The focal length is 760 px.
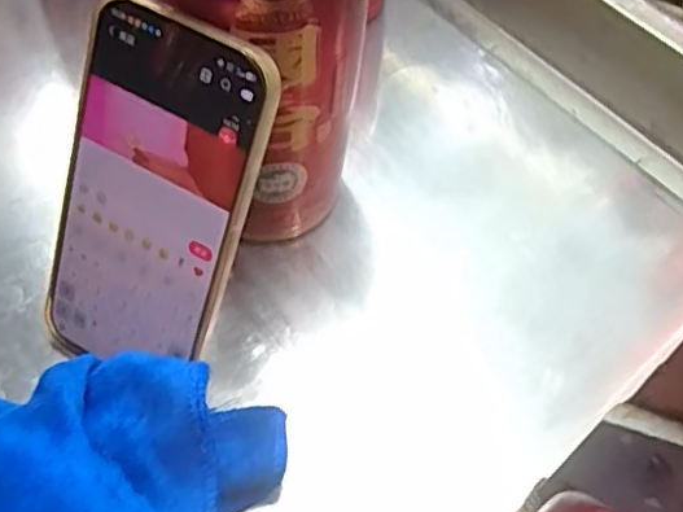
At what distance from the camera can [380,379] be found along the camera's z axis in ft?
1.151

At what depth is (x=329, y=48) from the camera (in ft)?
0.951

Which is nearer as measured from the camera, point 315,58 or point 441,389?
point 315,58

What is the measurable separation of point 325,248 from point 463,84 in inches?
5.62

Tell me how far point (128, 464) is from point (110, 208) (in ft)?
0.332

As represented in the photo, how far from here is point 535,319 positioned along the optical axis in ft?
1.211

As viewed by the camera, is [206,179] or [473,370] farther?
[473,370]

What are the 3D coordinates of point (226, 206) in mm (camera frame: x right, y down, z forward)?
(-43, -18, 283)

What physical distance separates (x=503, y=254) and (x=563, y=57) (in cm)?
16.5

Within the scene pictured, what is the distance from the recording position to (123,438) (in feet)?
0.973

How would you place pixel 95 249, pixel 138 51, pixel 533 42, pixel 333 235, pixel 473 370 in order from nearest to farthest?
pixel 138 51 → pixel 95 249 → pixel 473 370 → pixel 333 235 → pixel 533 42

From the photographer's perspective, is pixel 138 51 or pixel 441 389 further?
pixel 441 389

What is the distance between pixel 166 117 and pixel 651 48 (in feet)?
0.978

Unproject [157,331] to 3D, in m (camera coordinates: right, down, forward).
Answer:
(-0.077, 0.031, 0.318)

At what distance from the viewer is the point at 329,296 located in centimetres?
37.5

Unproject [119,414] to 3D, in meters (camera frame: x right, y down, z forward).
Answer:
(-0.087, 0.062, 0.301)

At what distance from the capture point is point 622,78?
460 millimetres

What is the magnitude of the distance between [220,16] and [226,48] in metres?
0.015

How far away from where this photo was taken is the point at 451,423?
33.9 cm

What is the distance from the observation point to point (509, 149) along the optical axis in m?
0.432

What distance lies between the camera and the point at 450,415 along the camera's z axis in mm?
341

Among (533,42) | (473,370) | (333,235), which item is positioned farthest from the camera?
(533,42)

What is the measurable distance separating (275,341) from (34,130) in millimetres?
182
